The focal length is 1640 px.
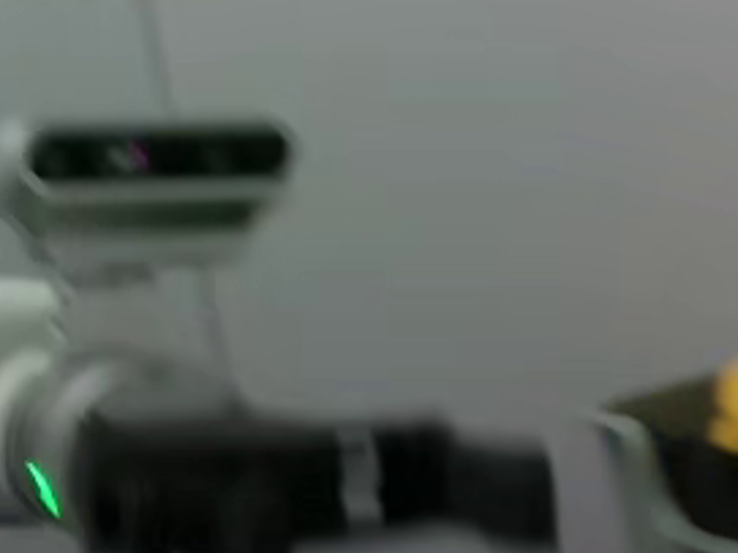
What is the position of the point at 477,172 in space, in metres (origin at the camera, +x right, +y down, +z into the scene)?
(0.055, -0.052, 0.835)

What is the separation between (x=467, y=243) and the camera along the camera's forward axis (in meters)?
0.834

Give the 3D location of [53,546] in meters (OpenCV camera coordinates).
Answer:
(-0.152, 0.130, 0.793)

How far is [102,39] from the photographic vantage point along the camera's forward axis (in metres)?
0.792

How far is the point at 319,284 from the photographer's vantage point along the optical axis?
0.818m

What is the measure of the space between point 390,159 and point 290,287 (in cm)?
8.2

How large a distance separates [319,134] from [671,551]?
0.317m

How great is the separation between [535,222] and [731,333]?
0.116 meters

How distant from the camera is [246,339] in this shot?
81.1 centimetres

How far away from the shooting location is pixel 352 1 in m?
0.820

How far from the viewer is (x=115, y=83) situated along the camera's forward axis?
794 mm

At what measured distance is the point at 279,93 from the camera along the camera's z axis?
0.812 meters

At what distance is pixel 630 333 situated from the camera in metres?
0.852

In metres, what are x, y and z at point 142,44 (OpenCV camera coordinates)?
(-0.110, -0.113, 0.796)

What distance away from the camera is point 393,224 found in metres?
0.826
